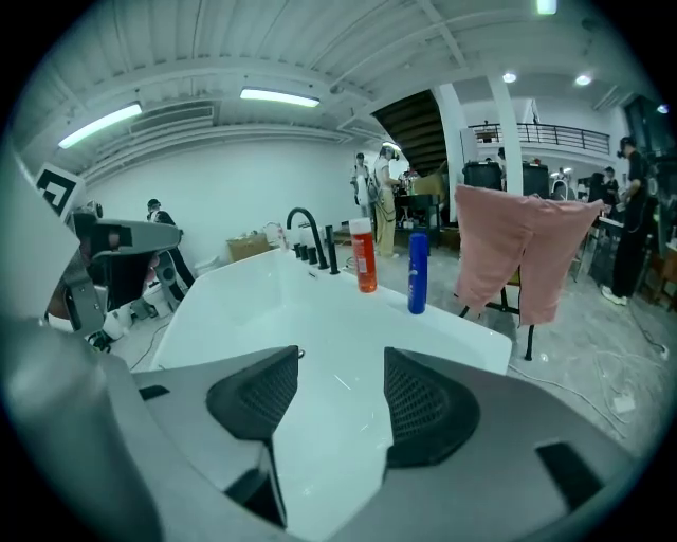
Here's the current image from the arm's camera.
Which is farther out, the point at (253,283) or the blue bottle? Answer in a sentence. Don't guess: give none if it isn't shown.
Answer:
Comparing how far the point at (253,283) and the blue bottle are from the camera, the farther is the point at (253,283).
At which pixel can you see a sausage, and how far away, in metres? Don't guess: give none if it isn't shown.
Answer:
none
